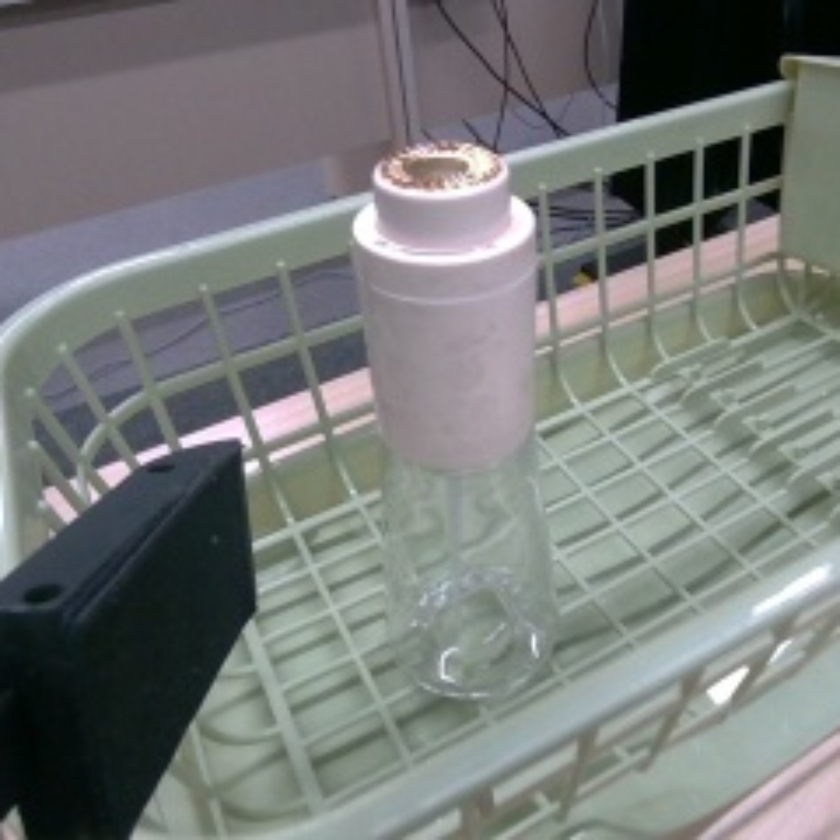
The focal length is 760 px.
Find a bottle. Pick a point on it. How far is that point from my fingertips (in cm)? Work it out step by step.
Where the fingertips would meet: pixel (564, 471), depth ≈ 11.4 cm
Bottle: pixel (446, 229), depth ≈ 16.5 cm
Forward = object depth - fingertip depth = 16.5 - 11.4 = 5.1 cm
Right of the fingertips ≈ -2.1 cm
Down from the fingertips ≈ -4.9 cm
Total distance = sqrt(forward^2 + right^2 + down^2) = sqrt(5.1^2 + (-2.1)^2 + (-4.9)^2) = 7.4 cm
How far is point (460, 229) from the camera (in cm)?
16.5
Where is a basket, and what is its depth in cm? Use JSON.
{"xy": [740, 365], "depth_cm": 40.0}
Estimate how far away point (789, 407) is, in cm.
37.6
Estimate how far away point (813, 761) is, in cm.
27.5
